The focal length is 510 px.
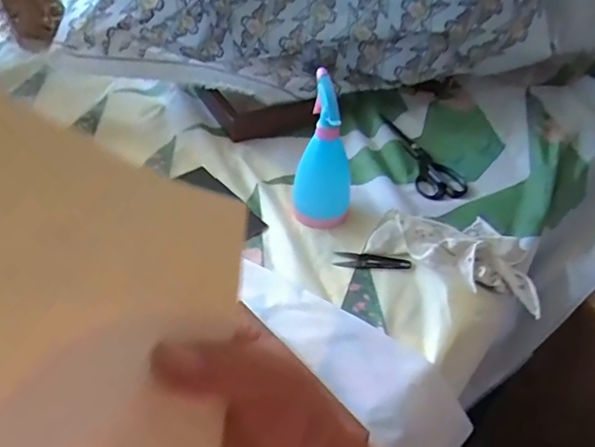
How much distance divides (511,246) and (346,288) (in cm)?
24.2

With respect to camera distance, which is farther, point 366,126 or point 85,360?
point 366,126

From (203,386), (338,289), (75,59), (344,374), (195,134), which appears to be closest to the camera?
(203,386)

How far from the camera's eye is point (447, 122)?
0.960 metres

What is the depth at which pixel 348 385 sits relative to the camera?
1.759 ft

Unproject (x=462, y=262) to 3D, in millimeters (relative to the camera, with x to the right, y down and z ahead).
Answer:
(213, 51, 661)

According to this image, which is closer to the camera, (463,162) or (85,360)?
(85,360)

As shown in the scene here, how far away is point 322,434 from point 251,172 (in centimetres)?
57.8

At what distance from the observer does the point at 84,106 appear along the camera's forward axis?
0.966m

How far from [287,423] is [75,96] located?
2.886 ft

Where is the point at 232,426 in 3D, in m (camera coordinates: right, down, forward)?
(-0.032, 0.099, 0.250)

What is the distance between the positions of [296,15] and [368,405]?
66.6 centimetres

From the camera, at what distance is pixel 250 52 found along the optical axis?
946 mm

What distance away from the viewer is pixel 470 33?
2.943 feet

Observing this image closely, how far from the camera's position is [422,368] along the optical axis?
566 millimetres

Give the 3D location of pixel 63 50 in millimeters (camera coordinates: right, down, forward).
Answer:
(-407, -301, 891)

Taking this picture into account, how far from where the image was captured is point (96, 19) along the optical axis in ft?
2.904

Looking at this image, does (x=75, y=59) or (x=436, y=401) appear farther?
(x=75, y=59)

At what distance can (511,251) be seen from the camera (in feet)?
2.311

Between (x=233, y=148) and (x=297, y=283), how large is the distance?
299 mm

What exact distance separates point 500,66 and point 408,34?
25.9 centimetres

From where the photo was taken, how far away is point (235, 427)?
25.0 centimetres

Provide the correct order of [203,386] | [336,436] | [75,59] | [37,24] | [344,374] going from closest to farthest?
1. [203,386]
2. [336,436]
3. [344,374]
4. [75,59]
5. [37,24]
